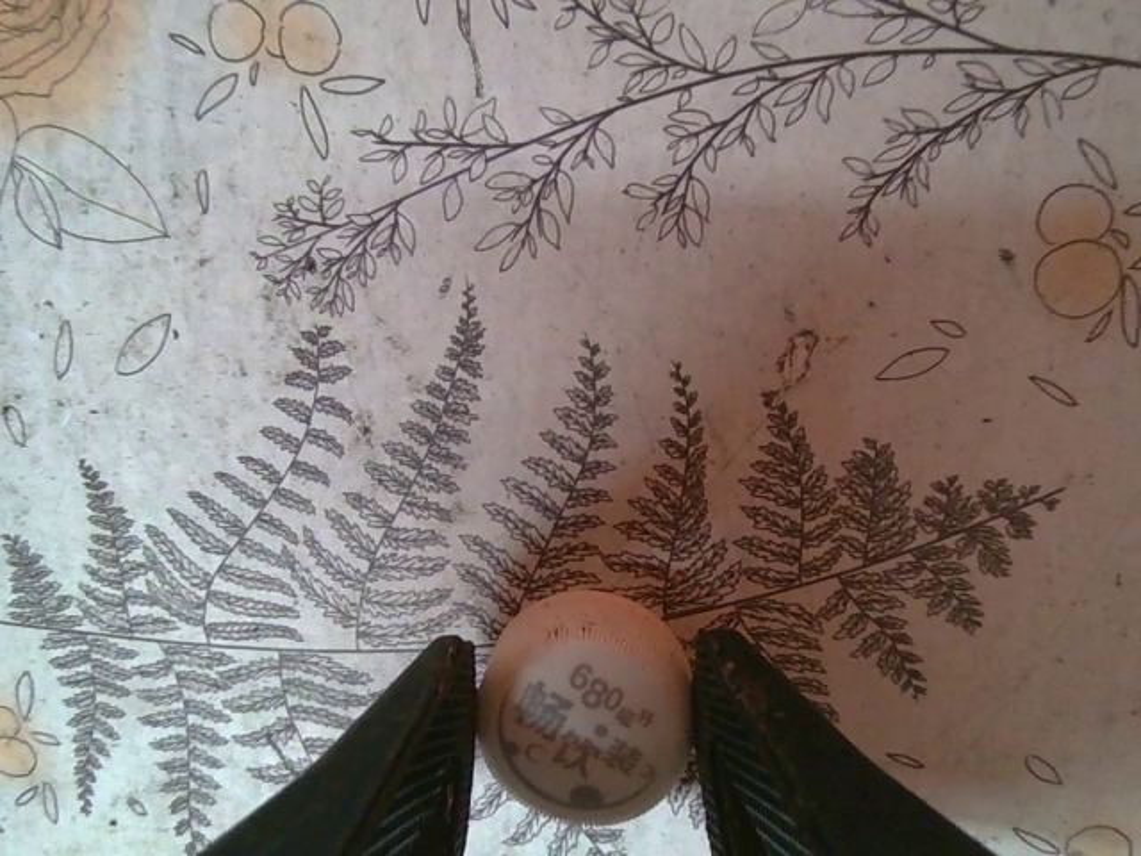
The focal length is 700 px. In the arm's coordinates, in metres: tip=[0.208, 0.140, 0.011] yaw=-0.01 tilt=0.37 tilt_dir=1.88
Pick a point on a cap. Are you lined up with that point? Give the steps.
Cap: at (587, 728)
Spot straight below the gripper: (587, 667)
Error right in the picture ≈ 0.001 m
Error up in the picture ≈ -0.005 m
Picture right, in the arm's axes = (cos(yaw), sin(yaw)) = (cos(-0.01), sin(-0.01)) = (1.000, -0.010)
Picture up, in the arm's axes = (-sin(yaw), cos(yaw)) = (0.010, 1.000)
Move = error right × picture right + error up × picture up = 0.001 × (1.000, -0.010) + (-0.005) × (0.010, 1.000) = (0.001, -0.005) m
Goal = tip + move = (0.208, 0.140) + (0.001, -0.005) = (0.209, 0.135) m
Length of the move = √(0.001² + (-0.005)²) = 0.005 m
Lined up (within 0.02 m)? 0.005 < 0.02, so yes
